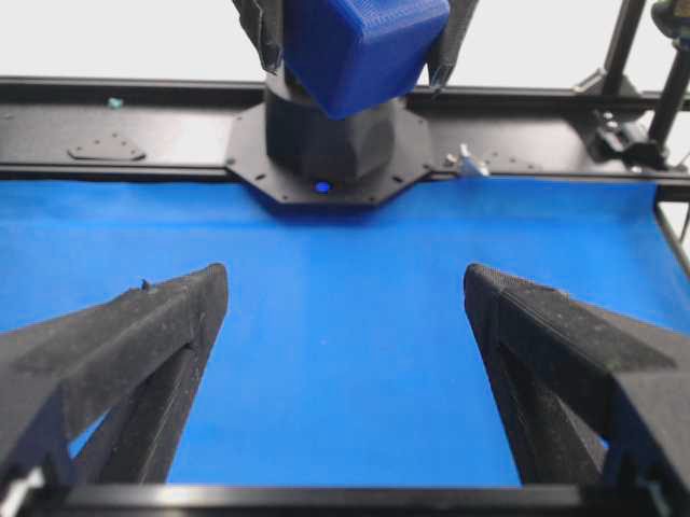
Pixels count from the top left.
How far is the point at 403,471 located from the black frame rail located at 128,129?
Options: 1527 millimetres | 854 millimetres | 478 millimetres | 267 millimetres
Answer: 478 millimetres
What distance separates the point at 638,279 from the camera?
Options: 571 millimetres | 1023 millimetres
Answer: 571 millimetres
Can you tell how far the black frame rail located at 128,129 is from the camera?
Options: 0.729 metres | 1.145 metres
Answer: 0.729 metres
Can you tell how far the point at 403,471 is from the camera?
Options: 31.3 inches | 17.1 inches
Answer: 17.1 inches
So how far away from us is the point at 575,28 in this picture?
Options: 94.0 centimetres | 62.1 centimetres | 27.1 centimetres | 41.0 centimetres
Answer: 94.0 centimetres
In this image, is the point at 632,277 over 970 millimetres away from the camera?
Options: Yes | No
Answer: No
